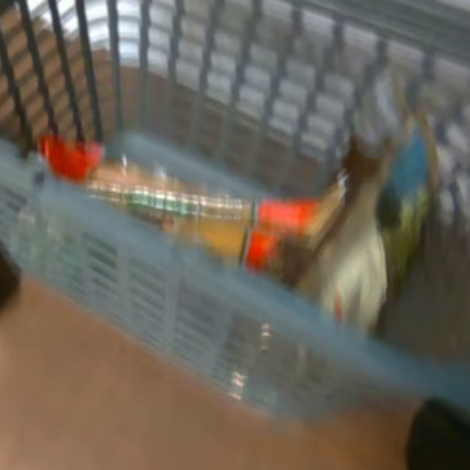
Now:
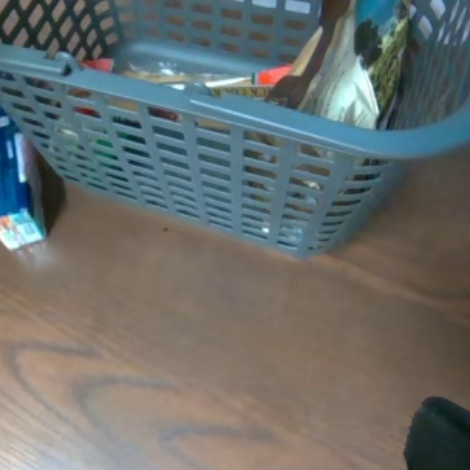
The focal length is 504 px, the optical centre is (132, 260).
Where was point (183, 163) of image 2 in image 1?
[157, 302]
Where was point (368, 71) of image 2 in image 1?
[383, 238]
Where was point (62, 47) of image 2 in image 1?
[52, 123]
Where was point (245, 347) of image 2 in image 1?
out of view
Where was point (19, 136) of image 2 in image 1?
out of view
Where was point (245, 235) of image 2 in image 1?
[212, 379]
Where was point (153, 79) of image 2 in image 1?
[144, 182]
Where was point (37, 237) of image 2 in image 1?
out of view
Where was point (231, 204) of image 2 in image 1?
[203, 353]
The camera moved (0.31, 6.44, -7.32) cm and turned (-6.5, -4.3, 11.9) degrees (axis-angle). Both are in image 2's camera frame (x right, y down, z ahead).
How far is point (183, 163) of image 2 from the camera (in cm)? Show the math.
Match in image 1: (157, 302)
Lens distortion: small
Without the rotation = (157, 302) rotated by (6.5, 4.3, -11.9) degrees = (197, 235)
Parallax in y = 235 - 163 = 72 px
Pixels from centre = 235 - 260 = -25 px
Depth = (focal length * move down - pixels from centre * move ahead) / parallax = (504 * 6.44 - (-25) * (-7.32)) / 72 = (3245.76 - 183) / 72 = 3062.76 / 72 = 42.5 cm
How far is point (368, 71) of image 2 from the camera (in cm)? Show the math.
Match in image 1: (383, 238)
Lens distortion: small
Without the rotation = (383, 238) rotated by (6.5, 4.3, -11.9) degrees = (420, 120)
Parallax in x = 420 - 368 = 52 px
Pixels from centre = 420 - 132 = 288 px
Depth = (focal length * move right - pixels from centre * move ahead) / parallax = (504 * 0.31 - 288 * (-7.32)) / 52 = (156.24 - (-2108.16)) / 52 = 2264.4 / 52 = 43.5 cm
